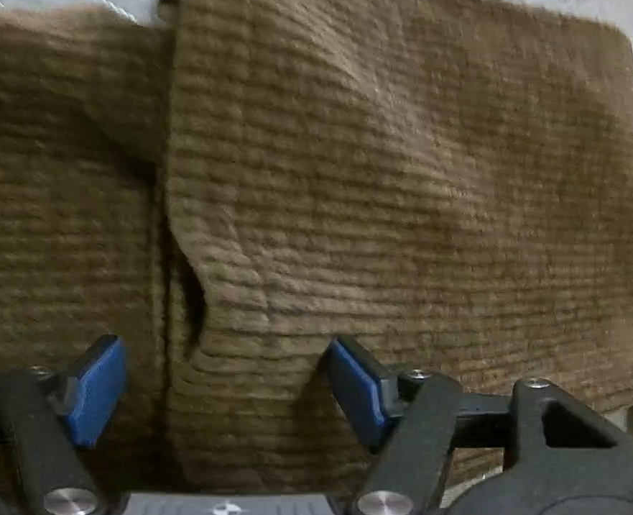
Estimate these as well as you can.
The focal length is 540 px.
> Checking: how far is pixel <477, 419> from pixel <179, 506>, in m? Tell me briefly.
Somewhere around 0.06 metres.
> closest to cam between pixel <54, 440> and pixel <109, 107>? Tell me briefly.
Closer: pixel <54, 440>
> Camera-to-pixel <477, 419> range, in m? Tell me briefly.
Somewhere near 0.10 metres.
